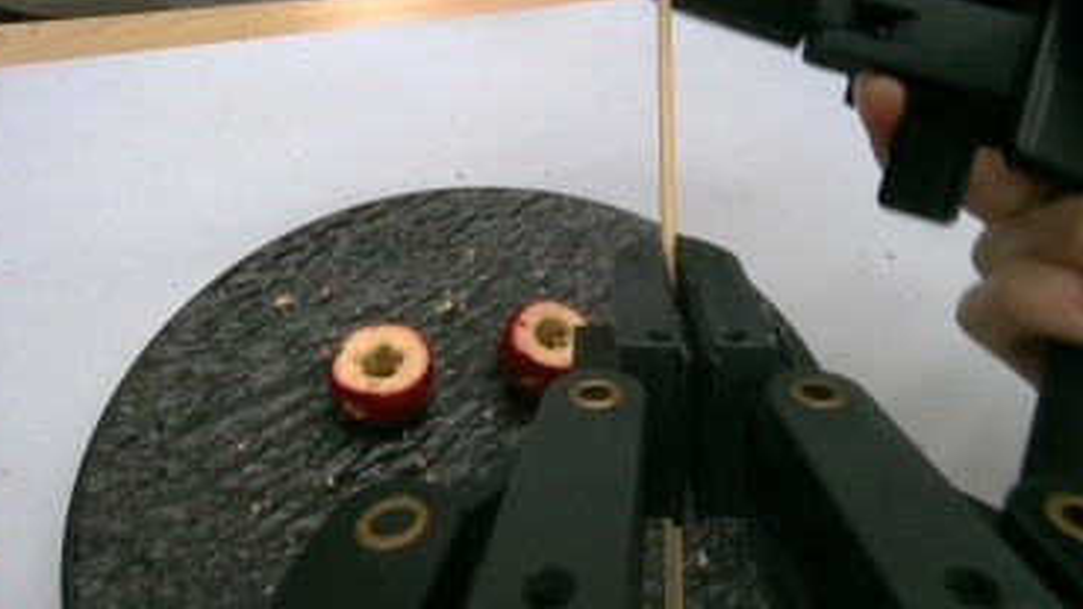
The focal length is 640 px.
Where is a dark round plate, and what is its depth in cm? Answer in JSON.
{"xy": [225, 460], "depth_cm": 16.8}
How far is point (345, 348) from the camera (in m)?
0.185
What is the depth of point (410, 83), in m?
0.352
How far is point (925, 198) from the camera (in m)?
0.141
